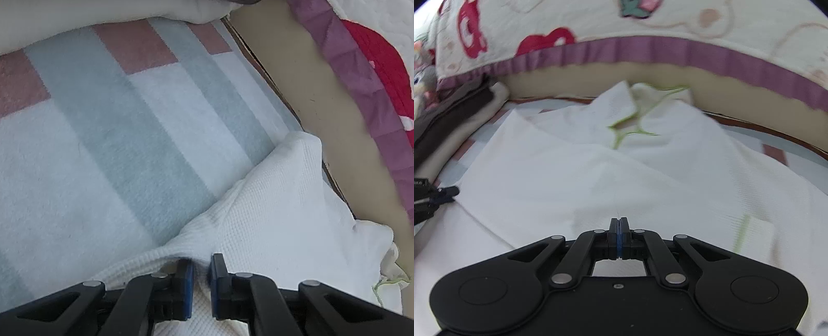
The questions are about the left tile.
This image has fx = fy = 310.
the spot at (352, 302) camera distance ... 8.0 centimeters.
the white shirt near (277, 216) camera distance ... 22.7 centimeters.
the spot at (238, 24) camera distance ... 38.6 centimeters.
the spot at (201, 39) camera distance ... 32.0 centimeters.
